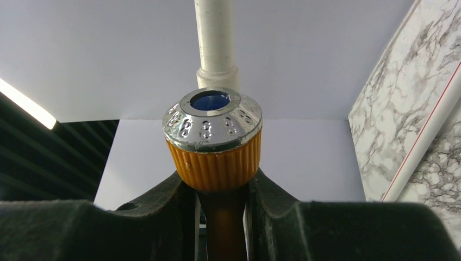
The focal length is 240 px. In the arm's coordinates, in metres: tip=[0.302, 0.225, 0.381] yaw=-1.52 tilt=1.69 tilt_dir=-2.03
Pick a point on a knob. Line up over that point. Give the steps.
Knob: at (213, 140)
Where the gripper would land: right of the image
Offset right in the image ≈ -0.060 m
Offset up in the image ≈ -0.041 m
Image right, in the arm's axes = (cos(yaw), sin(yaw)) = (cos(-1.52), sin(-1.52)) = (0.051, -0.999)
Image up, in the arm's axes = (-sin(yaw), cos(yaw)) = (0.999, 0.051)
Move = offset right × image right + offset up × image up = -0.060 × (0.051, -0.999) + (-0.041) × (0.999, 0.051) = (-0.044, 0.058) m
Goal = tip + move = (0.302, 0.225) + (-0.044, 0.058) = (0.258, 0.283) m
Length of the move = √((-0.044)² + 0.058²) = 0.073 m
Already lined up (within 0.02 m)? 0.073 ≥ 0.02, so no
